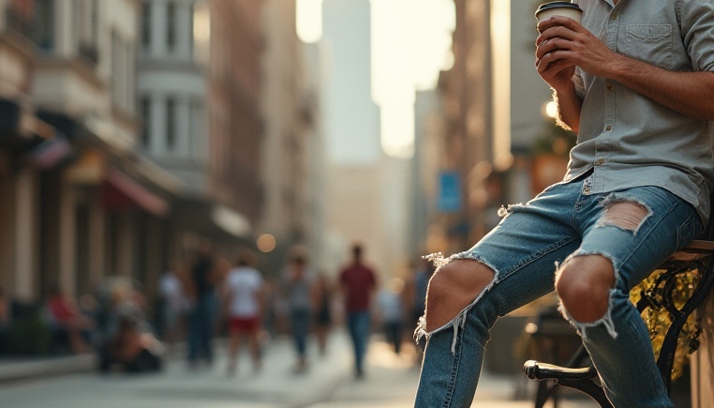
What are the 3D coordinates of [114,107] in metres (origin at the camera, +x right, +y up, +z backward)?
(-6.08, 2.42, -36.81)

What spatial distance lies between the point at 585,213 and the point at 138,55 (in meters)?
48.5

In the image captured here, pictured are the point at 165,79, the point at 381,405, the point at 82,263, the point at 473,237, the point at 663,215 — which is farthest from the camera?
the point at 165,79

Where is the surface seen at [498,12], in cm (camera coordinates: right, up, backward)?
(377, 511, -3927)

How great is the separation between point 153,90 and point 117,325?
32497 millimetres

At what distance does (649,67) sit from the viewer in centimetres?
411

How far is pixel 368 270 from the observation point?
21.4m

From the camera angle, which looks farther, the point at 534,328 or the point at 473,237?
the point at 473,237

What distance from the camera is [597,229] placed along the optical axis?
399 cm

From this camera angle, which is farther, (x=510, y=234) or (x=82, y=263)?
(x=82, y=263)

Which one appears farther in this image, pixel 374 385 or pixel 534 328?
pixel 374 385

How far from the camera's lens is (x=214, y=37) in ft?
189

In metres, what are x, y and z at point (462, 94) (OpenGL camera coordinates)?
(5.07, 5.28, -70.69)

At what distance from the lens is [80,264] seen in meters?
35.2

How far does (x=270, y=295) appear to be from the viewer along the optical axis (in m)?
47.7

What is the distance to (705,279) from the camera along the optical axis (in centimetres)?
418

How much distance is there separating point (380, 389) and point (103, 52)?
20854 mm

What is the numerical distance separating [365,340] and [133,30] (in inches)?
864

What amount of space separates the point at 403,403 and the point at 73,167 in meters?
18.5

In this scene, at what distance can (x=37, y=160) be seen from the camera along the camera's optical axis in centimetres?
2615

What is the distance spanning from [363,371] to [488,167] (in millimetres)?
25336

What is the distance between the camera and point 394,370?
72.8 ft

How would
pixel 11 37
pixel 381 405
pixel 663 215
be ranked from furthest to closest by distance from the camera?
pixel 11 37 → pixel 381 405 → pixel 663 215
